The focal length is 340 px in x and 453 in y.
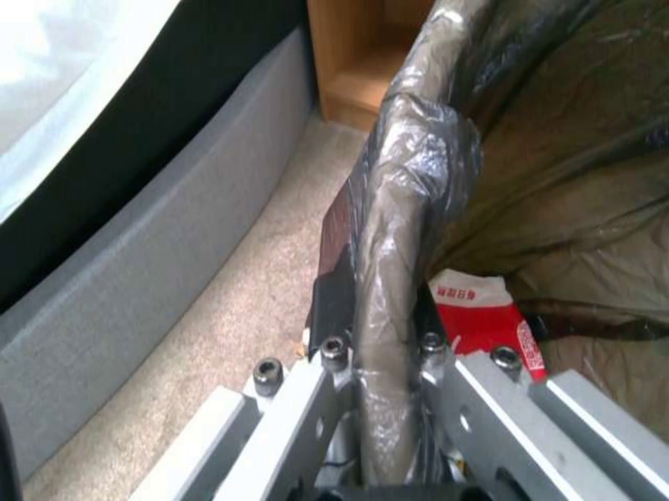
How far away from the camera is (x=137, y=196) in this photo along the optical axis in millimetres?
456

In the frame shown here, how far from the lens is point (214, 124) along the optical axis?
1.730 ft

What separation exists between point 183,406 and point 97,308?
151mm

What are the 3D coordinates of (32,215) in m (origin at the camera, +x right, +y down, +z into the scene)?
(-0.318, -0.029, 0.355)

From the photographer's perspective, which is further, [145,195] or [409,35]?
[409,35]

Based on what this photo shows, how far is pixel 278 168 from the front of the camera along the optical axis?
0.681 metres

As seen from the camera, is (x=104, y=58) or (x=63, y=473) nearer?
(x=104, y=58)

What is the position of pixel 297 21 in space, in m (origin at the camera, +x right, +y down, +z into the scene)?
(-0.071, -0.332, 0.654)

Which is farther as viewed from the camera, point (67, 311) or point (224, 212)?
point (224, 212)

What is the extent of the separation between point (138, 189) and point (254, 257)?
0.684ft

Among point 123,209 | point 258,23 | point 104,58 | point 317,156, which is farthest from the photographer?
point 317,156

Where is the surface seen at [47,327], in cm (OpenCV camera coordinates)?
(-33.7, 6.6, 39.5)

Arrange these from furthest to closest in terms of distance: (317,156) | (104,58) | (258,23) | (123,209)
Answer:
1. (317,156)
2. (258,23)
3. (123,209)
4. (104,58)

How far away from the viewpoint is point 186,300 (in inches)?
21.83

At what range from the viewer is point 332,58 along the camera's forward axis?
723 millimetres

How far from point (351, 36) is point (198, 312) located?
528mm

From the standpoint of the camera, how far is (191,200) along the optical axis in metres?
0.506

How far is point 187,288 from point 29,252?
0.683ft

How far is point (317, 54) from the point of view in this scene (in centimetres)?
68.8

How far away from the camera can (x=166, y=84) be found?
1.403 feet

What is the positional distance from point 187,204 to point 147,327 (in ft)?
0.497

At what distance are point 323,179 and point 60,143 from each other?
1.432ft

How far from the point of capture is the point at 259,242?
62.5cm
